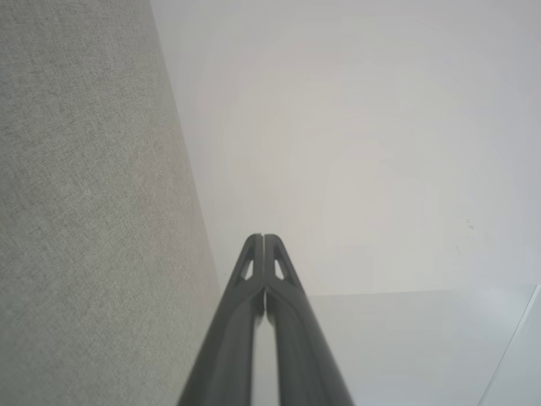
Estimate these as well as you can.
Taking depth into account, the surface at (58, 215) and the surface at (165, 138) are 21.8 cm apart.
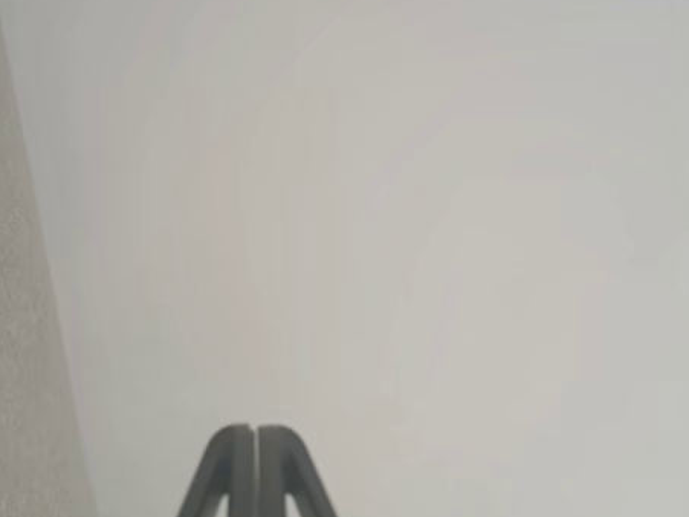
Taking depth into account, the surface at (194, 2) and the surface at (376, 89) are 16.0 cm apart.
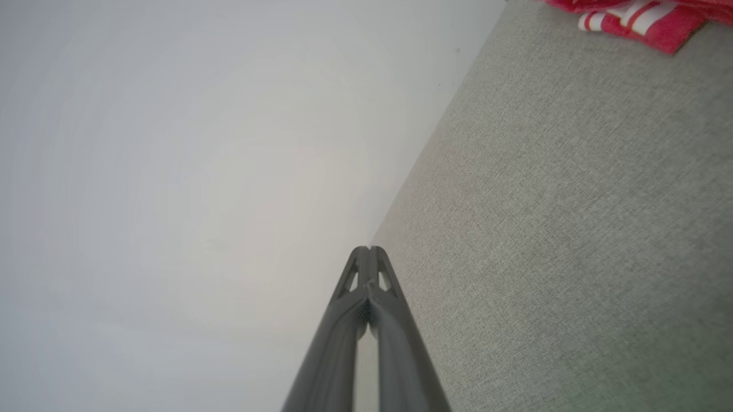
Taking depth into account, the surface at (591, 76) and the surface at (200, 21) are 44.5 cm apart.
